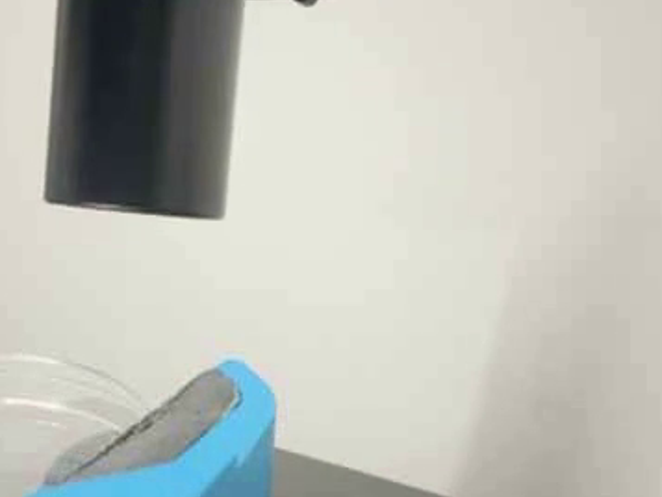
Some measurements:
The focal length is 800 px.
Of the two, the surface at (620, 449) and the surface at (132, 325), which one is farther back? The surface at (132, 325).
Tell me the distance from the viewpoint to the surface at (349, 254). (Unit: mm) About 400 millimetres.
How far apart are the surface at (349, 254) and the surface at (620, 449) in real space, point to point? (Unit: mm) About 145 millimetres.
